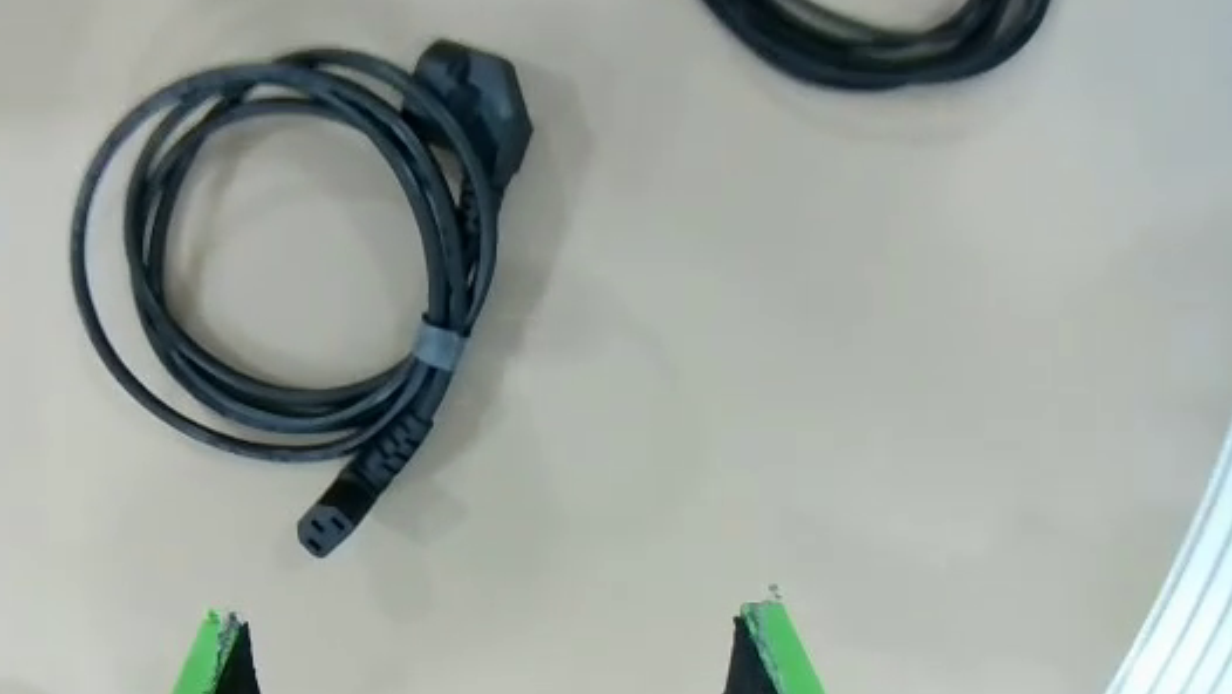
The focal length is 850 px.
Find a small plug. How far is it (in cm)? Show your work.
Position in the image: (474, 83)
Opposite edges: (459, 122), (516, 80)
Apparent size = sqrt((516 - 459)^2 + (122 - 80)^2) = 71 px
Real size: about 2.3 cm
Depth = focal length * real size / apparent size = 850 * 2.3 / 71 = 27.5 cm
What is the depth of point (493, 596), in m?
0.315
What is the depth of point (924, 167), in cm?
26.8
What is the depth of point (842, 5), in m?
0.263
